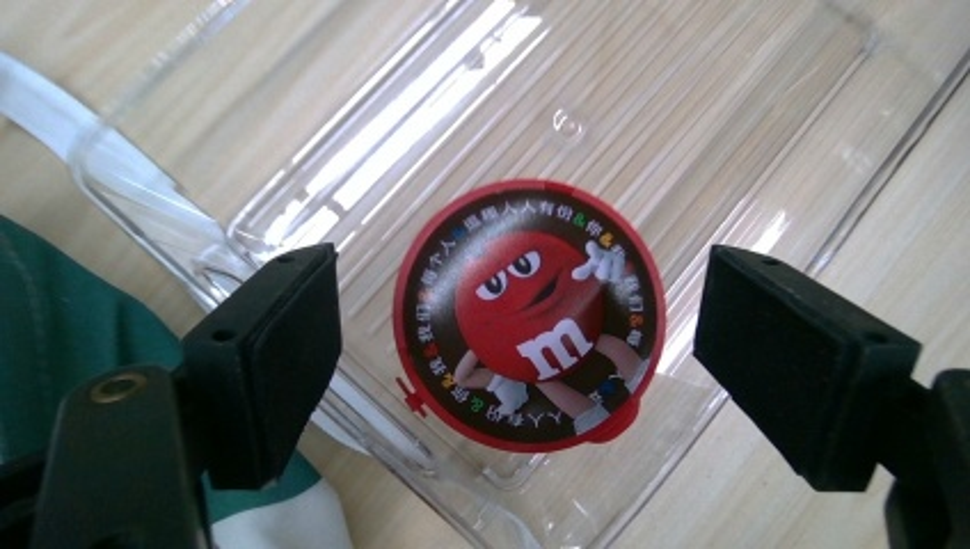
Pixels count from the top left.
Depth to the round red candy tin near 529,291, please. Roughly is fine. 5 inches.
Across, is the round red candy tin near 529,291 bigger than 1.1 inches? Yep.
